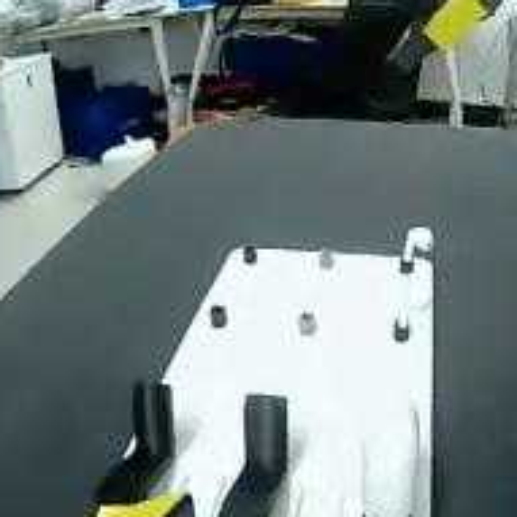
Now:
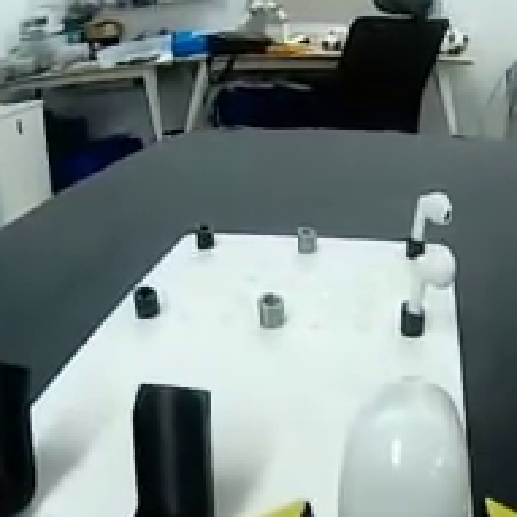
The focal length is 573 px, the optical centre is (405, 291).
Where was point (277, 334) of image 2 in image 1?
[311, 339]
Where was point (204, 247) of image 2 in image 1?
[250, 262]
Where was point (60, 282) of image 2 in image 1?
[139, 291]
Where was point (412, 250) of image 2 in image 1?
[404, 268]
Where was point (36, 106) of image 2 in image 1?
[44, 60]
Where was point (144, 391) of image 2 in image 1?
[250, 399]
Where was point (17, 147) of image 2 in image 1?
[27, 101]
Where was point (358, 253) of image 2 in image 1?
[365, 267]
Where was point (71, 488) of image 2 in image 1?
[193, 451]
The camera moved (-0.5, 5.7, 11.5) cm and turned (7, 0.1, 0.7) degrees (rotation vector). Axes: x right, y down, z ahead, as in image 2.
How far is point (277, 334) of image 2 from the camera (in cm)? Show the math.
In image 1: (311, 339)
Lens distortion: small
With the camera's turn undone = (311, 339) rotated by (-7, -0.1, -0.7) degrees = (309, 412)
Disparity in y = 412 - 334 = 78 px
Pixels from centre = 412 - 291 = 121 px
Depth = (focal length × move down - pixels from centre × move ahead) / disparity = (573 × 5.7 - 121 × 11.5) / 78 = (3266.1 - 1391.5) / 78 = 1874.6 / 78 = 24.0 cm
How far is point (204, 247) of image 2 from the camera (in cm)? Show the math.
In image 1: (250, 262)
Lens distortion: too large to triangulate
Depth by eye ≈ 30.9 cm
